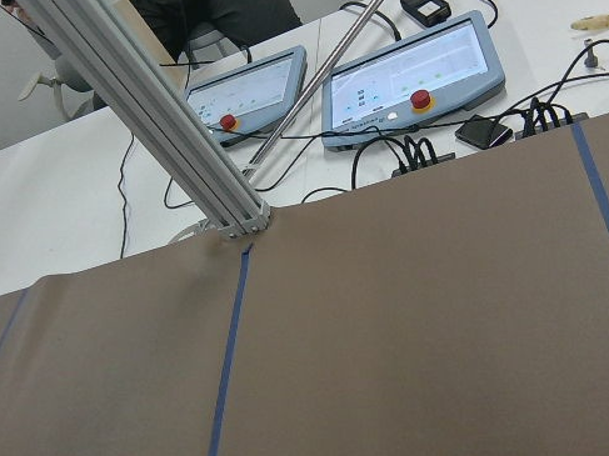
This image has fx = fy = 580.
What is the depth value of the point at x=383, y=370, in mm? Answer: 527 millimeters
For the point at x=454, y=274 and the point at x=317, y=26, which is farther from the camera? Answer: the point at x=317, y=26
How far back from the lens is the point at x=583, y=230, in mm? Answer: 517 millimeters
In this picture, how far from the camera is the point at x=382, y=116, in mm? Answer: 889 millimeters
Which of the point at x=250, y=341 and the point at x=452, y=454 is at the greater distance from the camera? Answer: the point at x=250, y=341
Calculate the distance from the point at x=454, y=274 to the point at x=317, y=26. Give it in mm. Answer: 865 millimeters
